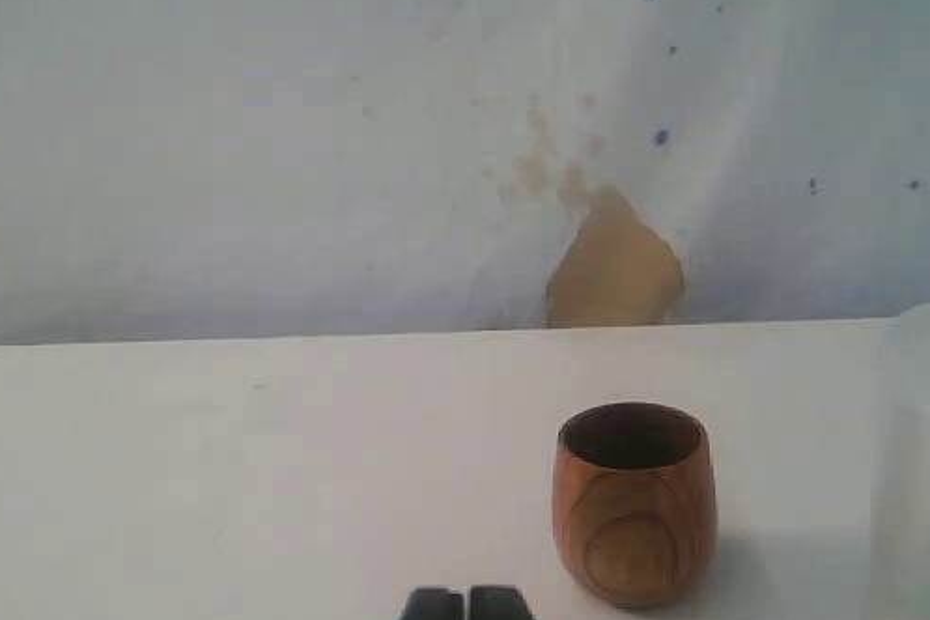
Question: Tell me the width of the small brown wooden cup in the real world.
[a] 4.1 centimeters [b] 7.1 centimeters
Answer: b

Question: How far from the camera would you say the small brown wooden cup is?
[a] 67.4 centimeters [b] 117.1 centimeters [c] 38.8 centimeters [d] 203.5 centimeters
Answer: c

